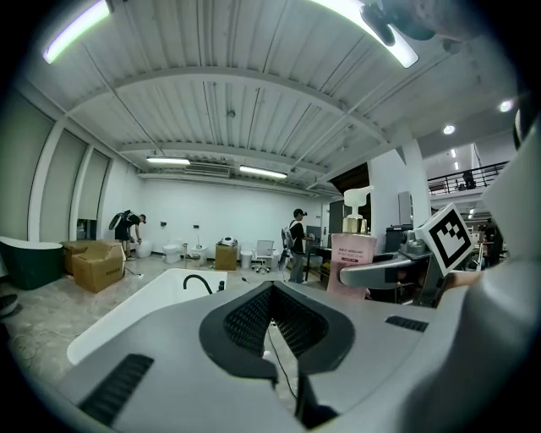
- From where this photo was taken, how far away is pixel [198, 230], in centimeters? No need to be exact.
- 374 centimeters.
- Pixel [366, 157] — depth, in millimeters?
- 2108 millimeters.
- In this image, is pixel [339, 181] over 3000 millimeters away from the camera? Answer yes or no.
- Yes.
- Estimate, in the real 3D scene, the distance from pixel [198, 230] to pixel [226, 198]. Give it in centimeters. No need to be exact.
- 140 centimeters.
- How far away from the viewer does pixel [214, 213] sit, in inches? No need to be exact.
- 154 inches.
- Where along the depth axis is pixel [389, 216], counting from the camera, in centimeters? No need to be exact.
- 188 centimeters.
